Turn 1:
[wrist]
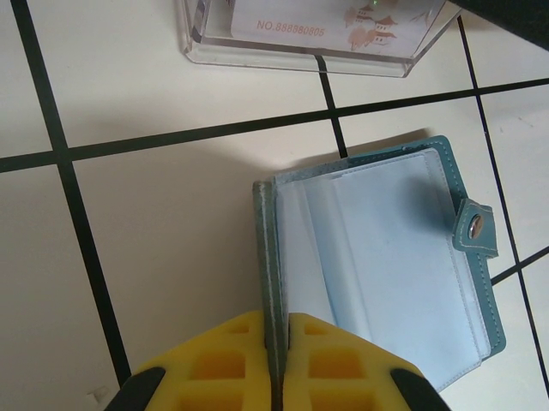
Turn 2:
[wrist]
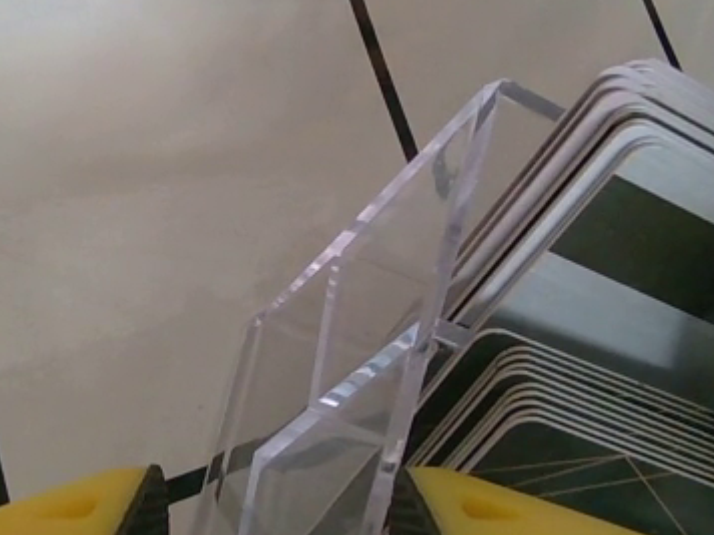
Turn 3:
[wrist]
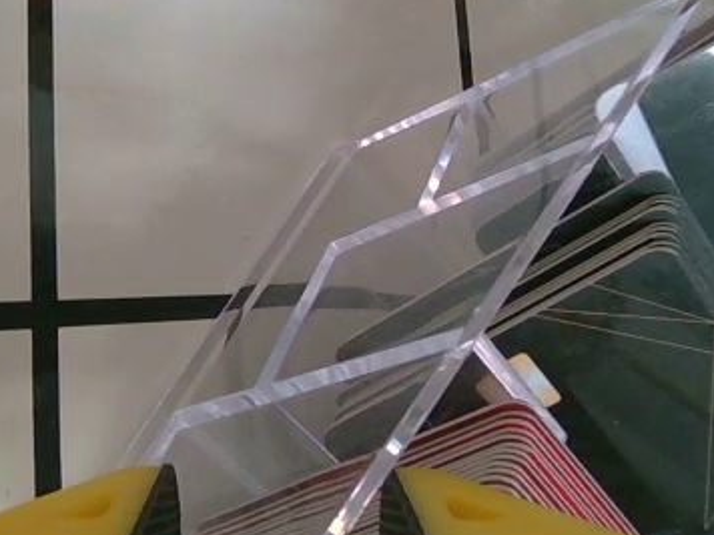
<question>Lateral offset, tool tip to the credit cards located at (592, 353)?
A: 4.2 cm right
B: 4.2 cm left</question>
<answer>A: 4.2 cm right</answer>
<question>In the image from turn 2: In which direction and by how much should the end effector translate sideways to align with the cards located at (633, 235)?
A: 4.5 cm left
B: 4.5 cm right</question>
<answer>B: 4.5 cm right</answer>
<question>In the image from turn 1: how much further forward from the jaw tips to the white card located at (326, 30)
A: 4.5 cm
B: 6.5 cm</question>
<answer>B: 6.5 cm</answer>
